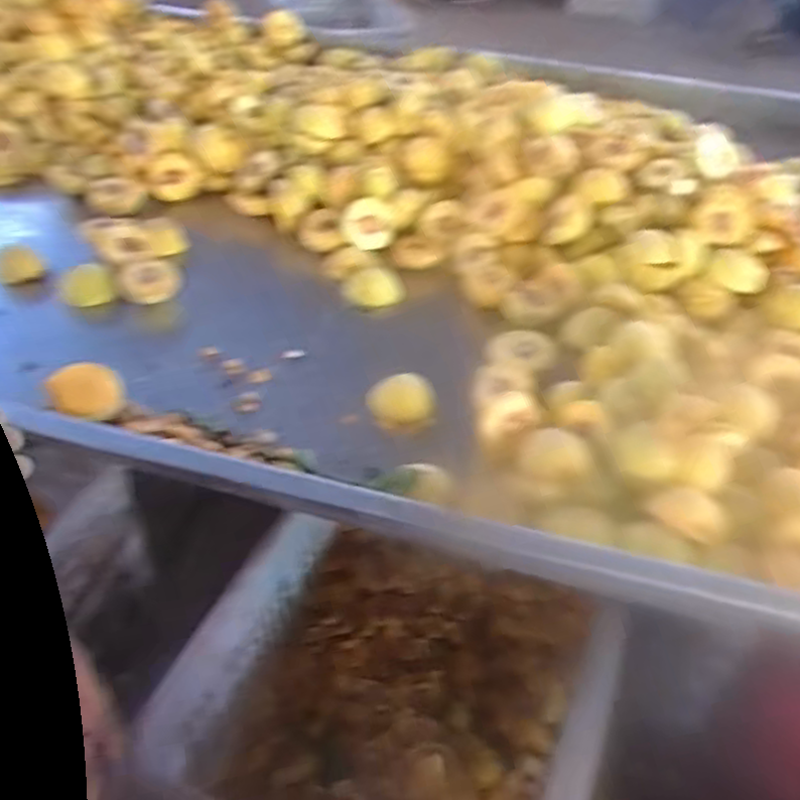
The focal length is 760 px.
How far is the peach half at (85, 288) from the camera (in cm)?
84.8
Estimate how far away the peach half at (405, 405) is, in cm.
75.2
